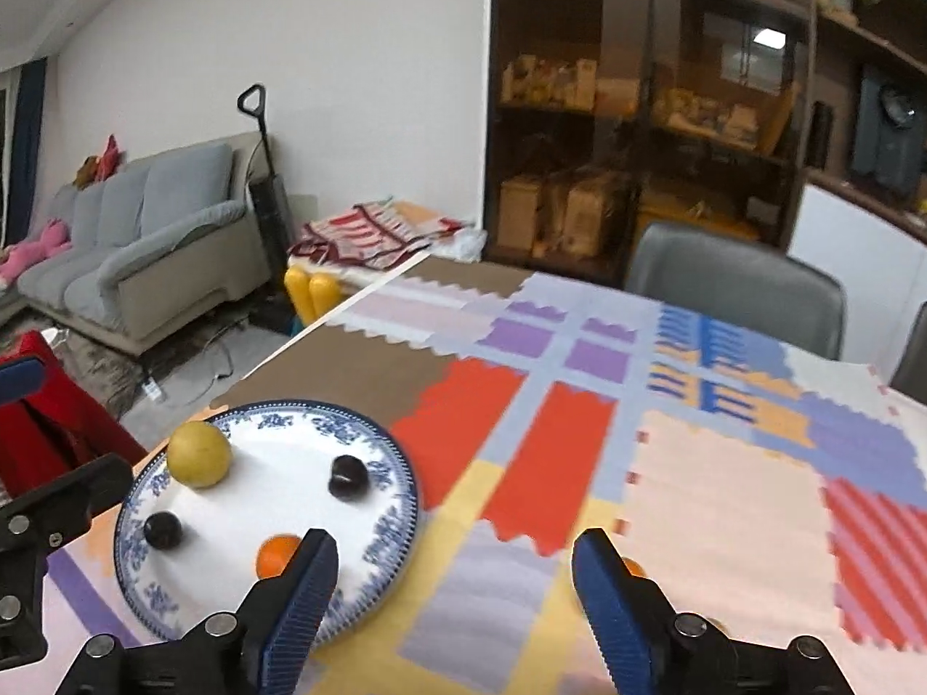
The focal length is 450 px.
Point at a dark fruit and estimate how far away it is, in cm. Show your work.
Position in the image: (349, 484)
Endpoints: (346, 501), (354, 456)
Apparent size = sqrt((354 - 346)^2 + (501 - 456)^2) = 46 px
Physical size: about 2.9 cm
Distance from the camera = focal length * physical size / apparent size = 450 * 2.9 / 46 = 28.4 cm
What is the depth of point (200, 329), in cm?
192.5
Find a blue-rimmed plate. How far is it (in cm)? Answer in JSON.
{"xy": [285, 444], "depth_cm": 32.8}
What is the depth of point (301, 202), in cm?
180.9
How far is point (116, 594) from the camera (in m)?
0.22
